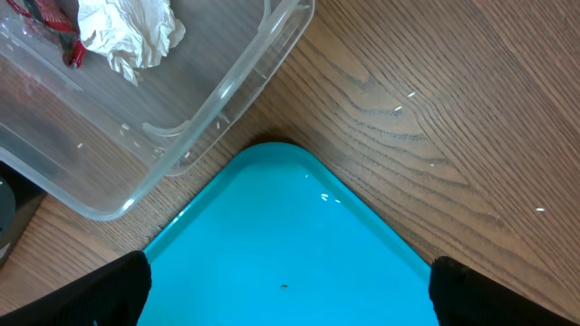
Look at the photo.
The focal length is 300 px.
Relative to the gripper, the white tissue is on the left.
